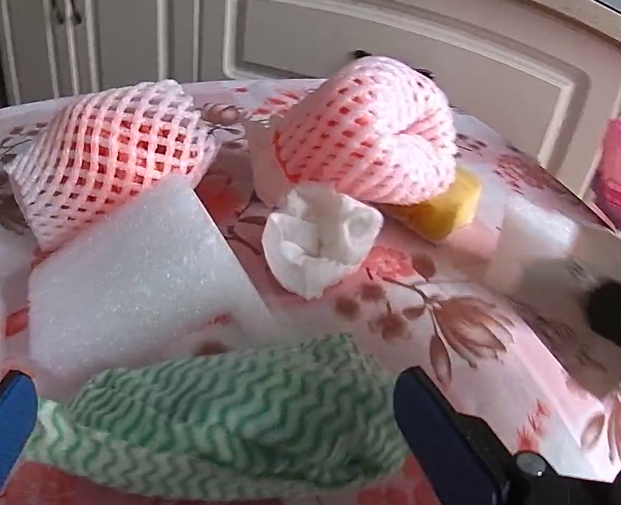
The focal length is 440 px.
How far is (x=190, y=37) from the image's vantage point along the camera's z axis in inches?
29.79

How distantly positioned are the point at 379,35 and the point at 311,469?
2.178ft

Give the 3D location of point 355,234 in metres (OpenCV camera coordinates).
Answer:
(0.021, -0.008, 0.199)

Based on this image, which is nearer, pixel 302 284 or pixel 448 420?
pixel 448 420

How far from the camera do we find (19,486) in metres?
0.114

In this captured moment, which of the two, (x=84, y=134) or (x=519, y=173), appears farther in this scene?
(x=519, y=173)

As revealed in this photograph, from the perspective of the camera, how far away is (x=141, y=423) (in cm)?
11.7

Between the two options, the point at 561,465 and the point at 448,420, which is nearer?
the point at 448,420

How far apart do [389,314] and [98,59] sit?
3.196ft

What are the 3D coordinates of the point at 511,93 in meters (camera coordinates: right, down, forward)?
(0.322, -0.237, 0.596)

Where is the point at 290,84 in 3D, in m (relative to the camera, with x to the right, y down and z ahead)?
(-0.016, -0.184, 0.457)

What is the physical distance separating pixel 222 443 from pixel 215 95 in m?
0.362

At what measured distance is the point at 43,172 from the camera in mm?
179

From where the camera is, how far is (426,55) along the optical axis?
62.1 cm

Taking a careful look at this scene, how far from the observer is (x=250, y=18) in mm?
694

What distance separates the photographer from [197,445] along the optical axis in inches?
4.45

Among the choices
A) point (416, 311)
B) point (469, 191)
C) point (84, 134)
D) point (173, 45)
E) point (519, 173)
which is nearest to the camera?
point (84, 134)

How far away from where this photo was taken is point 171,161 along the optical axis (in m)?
0.193

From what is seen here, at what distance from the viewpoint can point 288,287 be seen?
0.190 m

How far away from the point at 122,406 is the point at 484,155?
0.393 meters

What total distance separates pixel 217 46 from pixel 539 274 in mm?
729

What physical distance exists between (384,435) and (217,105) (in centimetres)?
33.7

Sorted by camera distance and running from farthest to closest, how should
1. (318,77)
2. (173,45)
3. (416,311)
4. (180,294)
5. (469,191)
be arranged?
(173,45) → (318,77) → (469,191) → (416,311) → (180,294)
